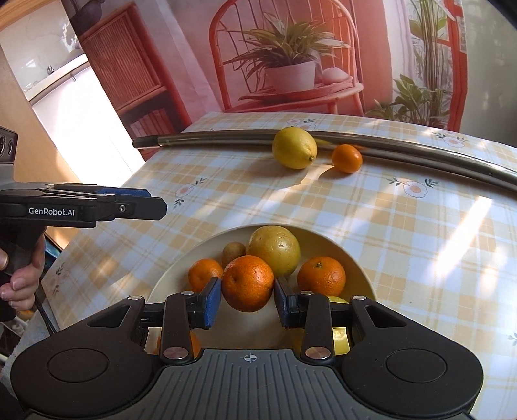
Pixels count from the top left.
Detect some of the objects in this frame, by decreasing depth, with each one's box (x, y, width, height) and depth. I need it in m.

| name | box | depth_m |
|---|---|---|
| potted green plant | [367, 74, 83, 54] | 0.594 |
| potted green plant | [224, 13, 125, 80] | 0.514 |
| red wooden cabinet | [79, 3, 112, 135] | 0.452 |
| metal pole | [133, 129, 384, 63] | 0.425 |
| yellow lemon | [272, 127, 45, 42] | 0.280 |
| small brown fruit | [222, 242, 24, 26] | 0.213 |
| white plate | [146, 224, 230, 129] | 0.191 |

